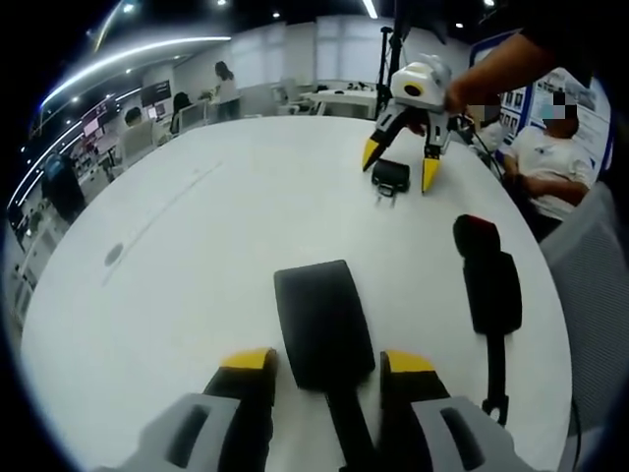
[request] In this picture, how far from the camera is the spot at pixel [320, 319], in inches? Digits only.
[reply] 4
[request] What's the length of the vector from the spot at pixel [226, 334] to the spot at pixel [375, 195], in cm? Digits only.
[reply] 22
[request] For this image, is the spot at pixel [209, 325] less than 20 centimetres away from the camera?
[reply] Yes.
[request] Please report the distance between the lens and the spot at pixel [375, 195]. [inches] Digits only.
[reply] 10
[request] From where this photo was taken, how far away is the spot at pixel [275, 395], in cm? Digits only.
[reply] 10
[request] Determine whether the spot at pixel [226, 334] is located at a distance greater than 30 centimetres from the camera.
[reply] No.
